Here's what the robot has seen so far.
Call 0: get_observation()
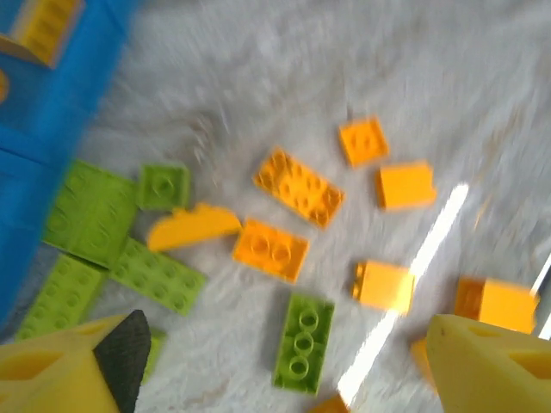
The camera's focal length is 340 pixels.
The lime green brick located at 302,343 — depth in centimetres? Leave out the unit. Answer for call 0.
23.4
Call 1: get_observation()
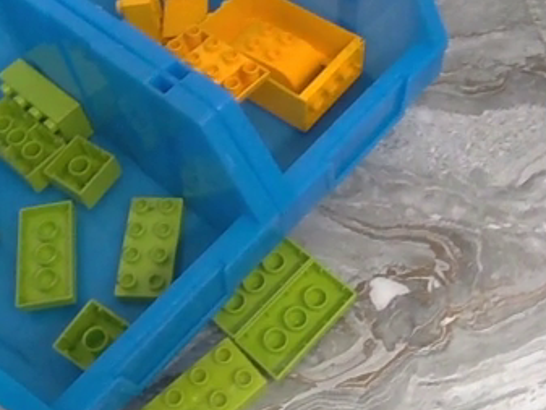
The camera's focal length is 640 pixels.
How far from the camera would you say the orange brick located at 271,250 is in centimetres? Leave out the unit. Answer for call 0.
23.9
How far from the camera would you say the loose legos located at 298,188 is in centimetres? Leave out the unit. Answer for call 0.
24.6
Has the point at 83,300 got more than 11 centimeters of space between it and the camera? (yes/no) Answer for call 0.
Yes
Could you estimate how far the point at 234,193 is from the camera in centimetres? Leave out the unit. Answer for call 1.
31.6
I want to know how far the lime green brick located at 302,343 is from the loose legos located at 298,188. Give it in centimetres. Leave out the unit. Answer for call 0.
10.9
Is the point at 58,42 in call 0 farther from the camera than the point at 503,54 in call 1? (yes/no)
No
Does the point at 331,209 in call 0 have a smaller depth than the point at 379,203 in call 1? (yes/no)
Yes
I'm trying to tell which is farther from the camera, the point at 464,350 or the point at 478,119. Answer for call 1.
point at 478,119
